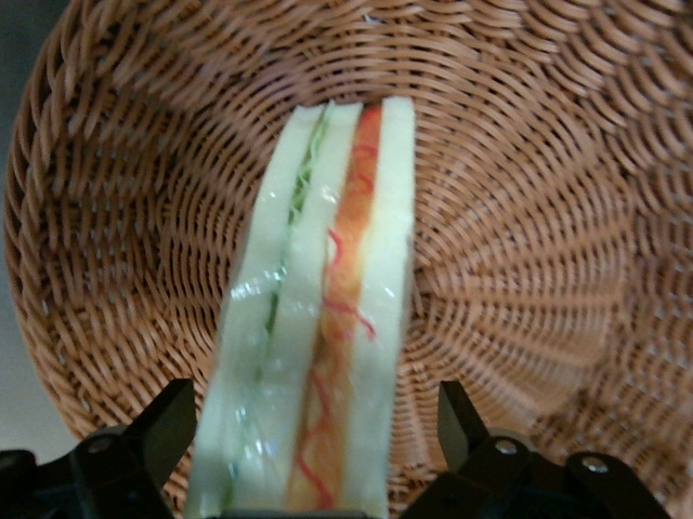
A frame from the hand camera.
**ok so the triangular sandwich at (319, 325) and the surface at (573, 231), which one is further away from the camera in this shot**
The surface at (573, 231) is further away.

**Give me the depth of the surface at (664, 308).**
Approximately 17.1 cm.

**Tell me the distance between the camera and the surface at (374, 424).**
Around 10.4 cm.

